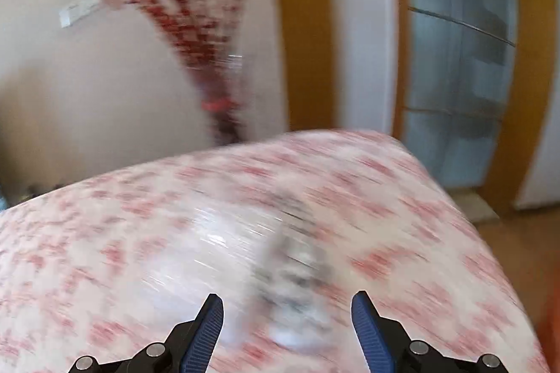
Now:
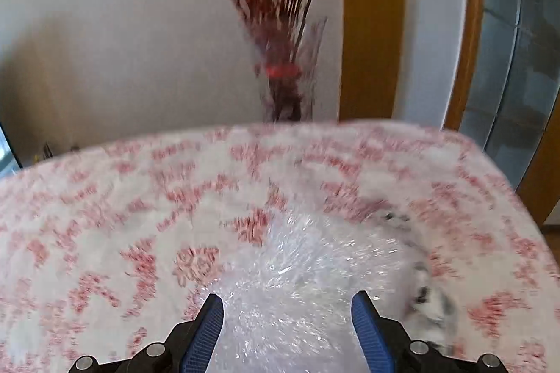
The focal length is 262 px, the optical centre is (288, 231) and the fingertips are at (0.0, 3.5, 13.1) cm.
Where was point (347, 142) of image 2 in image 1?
[268, 153]
